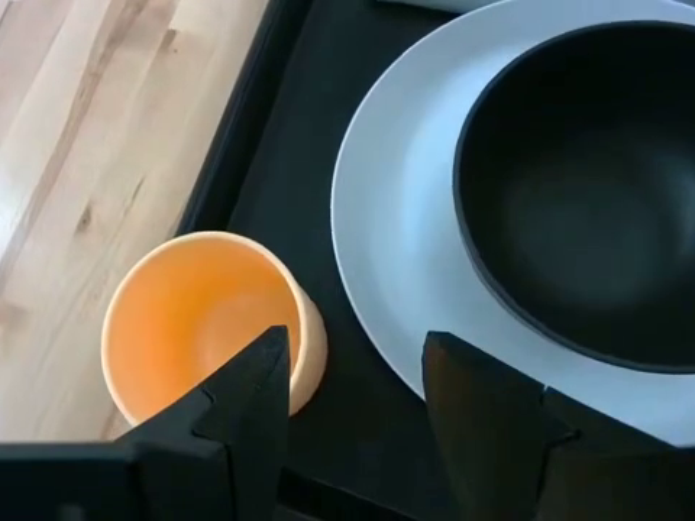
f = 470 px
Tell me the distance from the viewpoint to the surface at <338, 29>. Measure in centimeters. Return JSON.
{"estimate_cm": 34.2}
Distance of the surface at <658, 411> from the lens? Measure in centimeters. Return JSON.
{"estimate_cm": 25.4}
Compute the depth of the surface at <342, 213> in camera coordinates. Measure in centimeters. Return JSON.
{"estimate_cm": 28.0}
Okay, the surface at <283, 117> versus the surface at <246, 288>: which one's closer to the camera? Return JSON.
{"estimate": "surface at <246, 288>"}
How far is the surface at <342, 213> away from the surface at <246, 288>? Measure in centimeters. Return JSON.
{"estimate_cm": 7.2}
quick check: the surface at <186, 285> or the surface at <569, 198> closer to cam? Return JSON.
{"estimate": "surface at <186, 285>"}
